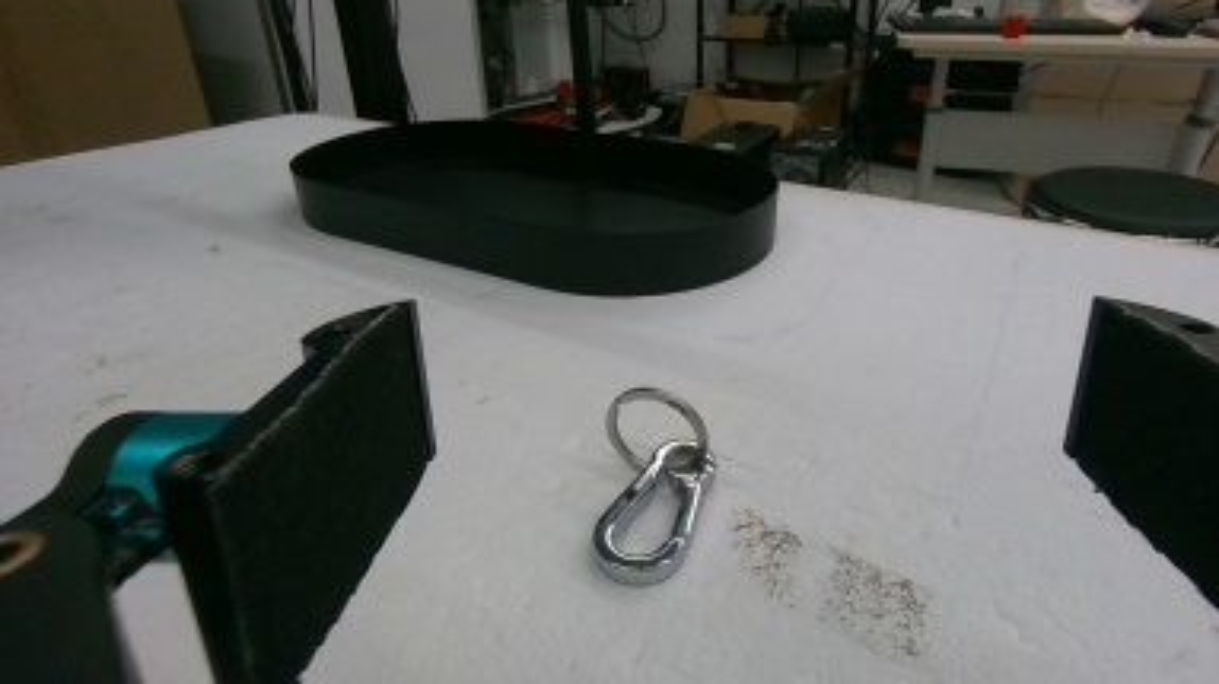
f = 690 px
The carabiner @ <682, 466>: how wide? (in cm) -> ~2.0 centimeters
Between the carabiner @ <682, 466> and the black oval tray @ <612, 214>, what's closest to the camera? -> the carabiner
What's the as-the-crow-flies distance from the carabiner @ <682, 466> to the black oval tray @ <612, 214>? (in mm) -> ~230 millimeters
